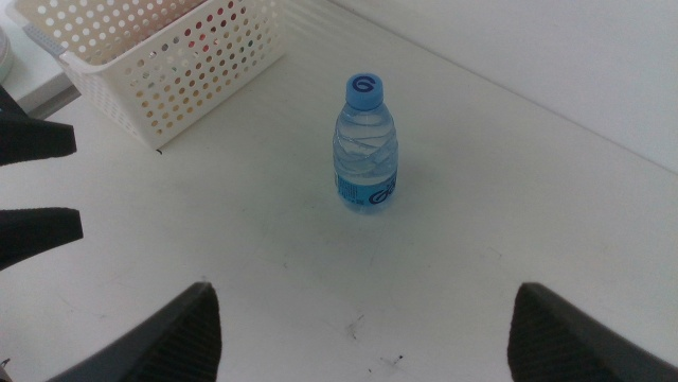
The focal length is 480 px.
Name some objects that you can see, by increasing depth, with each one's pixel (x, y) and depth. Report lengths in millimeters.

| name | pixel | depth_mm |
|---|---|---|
| blue plastic water bottle | [364, 141] | 439 |
| white plastic basket | [154, 68] | 500 |

